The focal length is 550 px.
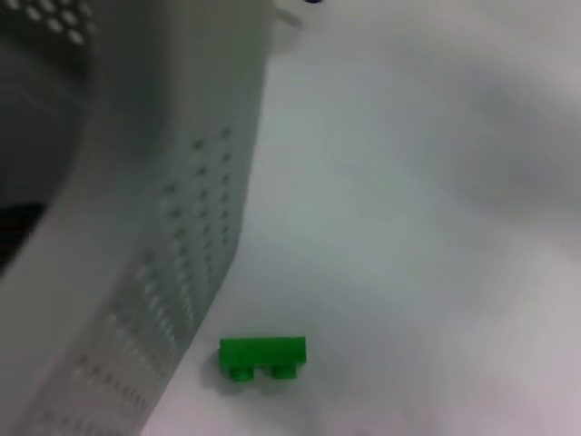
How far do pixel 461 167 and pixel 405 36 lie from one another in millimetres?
77

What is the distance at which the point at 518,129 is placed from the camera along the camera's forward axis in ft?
0.884

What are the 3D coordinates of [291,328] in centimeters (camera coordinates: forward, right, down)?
(22.0, 0.3, 4.2)

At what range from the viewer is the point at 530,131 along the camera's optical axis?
0.270 m

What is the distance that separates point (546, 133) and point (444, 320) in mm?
112

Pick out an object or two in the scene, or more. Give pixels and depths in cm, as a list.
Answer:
- block (264, 357): 19.9 cm

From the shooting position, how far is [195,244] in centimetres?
13.1

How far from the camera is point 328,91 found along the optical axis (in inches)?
10.48

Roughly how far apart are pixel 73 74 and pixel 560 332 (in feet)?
0.759

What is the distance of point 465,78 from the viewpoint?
0.278 m

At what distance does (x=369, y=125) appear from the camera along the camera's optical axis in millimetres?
261

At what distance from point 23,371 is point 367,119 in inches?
8.91

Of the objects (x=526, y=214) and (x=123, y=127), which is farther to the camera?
(x=526, y=214)

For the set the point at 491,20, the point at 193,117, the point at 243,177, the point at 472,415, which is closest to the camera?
the point at 193,117

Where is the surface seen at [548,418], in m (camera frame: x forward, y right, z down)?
(0.217, 0.103, 0.076)

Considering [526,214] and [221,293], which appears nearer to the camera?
[221,293]

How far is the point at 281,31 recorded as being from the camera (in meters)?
0.278

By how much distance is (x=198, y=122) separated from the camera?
0.091 metres
